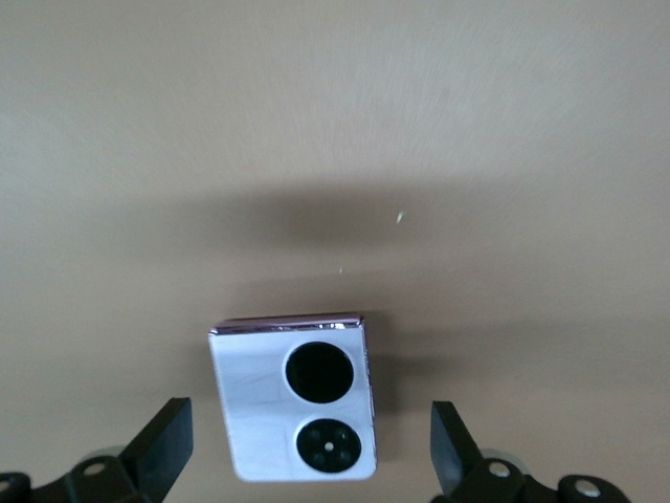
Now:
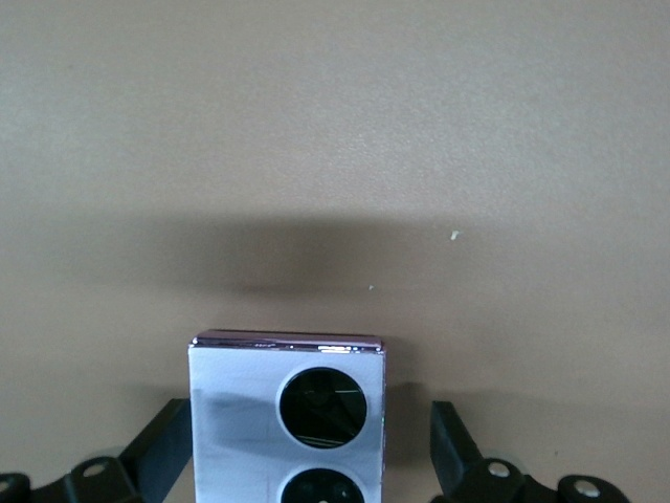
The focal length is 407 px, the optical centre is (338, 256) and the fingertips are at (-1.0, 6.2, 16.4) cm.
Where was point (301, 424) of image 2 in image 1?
[304, 386]
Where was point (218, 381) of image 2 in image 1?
[235, 360]
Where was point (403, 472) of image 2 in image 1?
[390, 415]
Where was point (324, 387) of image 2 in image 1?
[318, 355]
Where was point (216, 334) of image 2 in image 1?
[230, 323]
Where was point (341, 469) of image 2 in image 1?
[339, 418]
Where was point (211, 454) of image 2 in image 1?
[238, 415]
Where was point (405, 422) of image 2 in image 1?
[389, 377]
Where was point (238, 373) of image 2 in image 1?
[249, 352]
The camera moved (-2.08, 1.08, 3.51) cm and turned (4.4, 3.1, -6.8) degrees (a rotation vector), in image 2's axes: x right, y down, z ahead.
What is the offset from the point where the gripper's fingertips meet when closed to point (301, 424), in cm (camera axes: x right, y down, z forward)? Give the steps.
Match in image 1: (304, 386)
Lens distortion: small
Corrected for the turn = (304, 386) rotated by (-4.4, -3.1, 6.8) degrees = (263, 416)
Shift in x = 263 - 301 = -38 px
Pixels from centre = 263 - 338 = -75 px
Depth = (focal length * move right - pixels from centre * move ahead) / shift = (407 * (-2.08) - (-75) * 3.51) / (-38) = (-846.56 - (-263.25)) / (-38) = -583.31 / (-38) = 15.4 cm
Right of the camera = (x - centre x) * depth / focal length = (301 - 338) * 15.4 / 407 = -1.4 cm
Down from the camera = (y - centre y) * depth / focal length = (424 - 256) * 15.4 / 407 = 6.4 cm
From the fingertips = (right, down, depth) - fingertips = (-1.4, 6.4, 15.4) - (-1.0, 6.2, 16.4) = (-0.4, 0.2, -1.0) cm
Would closing now pinch that exact spot? yes
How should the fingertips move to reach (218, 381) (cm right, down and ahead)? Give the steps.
Match in image 1: (235, 360)
Lens distortion: small
Corrected for the turn = (235, 360) rotated by (-4.4, -3.1, 6.8) degrees = (195, 381)
Shift in x = 195 - 218 = -23 px
Pixels from centre = 195 - 338 = -143 px
Depth = (focal length * move right - pixels from centre * move ahead) / shift = (407 * (-2.08) - (-143) * 3.51) / (-23) = (-846.56 - (-501.93)) / (-23) = -344.63 / (-23) = 15.0 cm
Right of the camera = (x - centre x) * depth / focal length = (218 - 338) * 15.0 / 407 = -4.4 cm
Down from the camera = (y - centre y) * depth / focal length = (381 - 256) * 15.0 / 407 = 4.6 cm
From the fingertips = (right, down, depth) - fingertips = (-4.4, 4.6, 15.0) - (-1.0, 6.2, 16.4) = (-3.4, -1.6, -1.4) cm
Would closing now pinch that exact spot? maybe
